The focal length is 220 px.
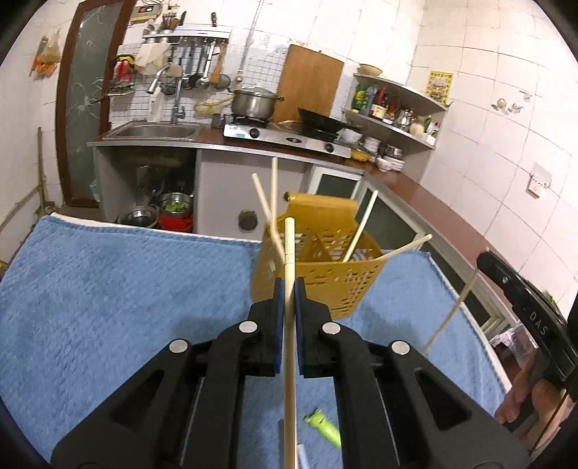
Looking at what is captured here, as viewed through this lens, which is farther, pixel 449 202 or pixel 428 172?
pixel 428 172

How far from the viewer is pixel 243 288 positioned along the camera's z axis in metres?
0.333

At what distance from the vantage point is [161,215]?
1.142 metres

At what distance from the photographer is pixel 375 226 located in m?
1.131

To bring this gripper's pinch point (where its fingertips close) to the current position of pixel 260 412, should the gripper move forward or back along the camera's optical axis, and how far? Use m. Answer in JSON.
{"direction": "forward", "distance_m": 0.053}

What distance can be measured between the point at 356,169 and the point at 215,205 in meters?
0.813

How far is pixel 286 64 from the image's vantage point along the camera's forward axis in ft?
3.955

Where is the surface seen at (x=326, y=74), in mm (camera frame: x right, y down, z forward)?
(267, -1112, 1299)

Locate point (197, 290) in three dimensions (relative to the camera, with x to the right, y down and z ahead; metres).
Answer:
(-0.134, 0.090, 0.301)

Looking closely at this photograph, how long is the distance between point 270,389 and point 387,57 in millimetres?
2101

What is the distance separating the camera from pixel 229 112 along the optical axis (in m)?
1.311

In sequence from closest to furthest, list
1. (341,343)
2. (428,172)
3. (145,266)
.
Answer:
(341,343)
(145,266)
(428,172)

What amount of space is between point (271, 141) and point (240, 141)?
15.4cm

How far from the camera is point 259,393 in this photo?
0.204m

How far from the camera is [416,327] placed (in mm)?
342

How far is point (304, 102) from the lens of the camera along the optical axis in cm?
139.2

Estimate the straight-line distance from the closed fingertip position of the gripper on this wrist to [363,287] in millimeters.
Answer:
200

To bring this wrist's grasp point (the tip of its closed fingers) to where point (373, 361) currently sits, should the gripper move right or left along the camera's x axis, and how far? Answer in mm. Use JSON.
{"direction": "right", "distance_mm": 31}

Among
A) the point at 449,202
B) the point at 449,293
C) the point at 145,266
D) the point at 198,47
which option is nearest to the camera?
the point at 145,266

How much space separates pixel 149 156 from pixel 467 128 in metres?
1.893

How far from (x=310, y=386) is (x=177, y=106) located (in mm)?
1503

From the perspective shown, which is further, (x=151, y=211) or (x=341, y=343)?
(x=151, y=211)

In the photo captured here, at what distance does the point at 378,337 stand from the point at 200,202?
109.7 centimetres

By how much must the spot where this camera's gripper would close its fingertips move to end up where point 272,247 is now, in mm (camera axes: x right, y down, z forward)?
(-18, -15, 121)

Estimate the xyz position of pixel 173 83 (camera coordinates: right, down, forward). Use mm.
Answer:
(-726, -927, 1048)

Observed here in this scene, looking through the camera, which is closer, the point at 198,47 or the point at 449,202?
the point at 198,47

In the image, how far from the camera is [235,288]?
32.7 centimetres
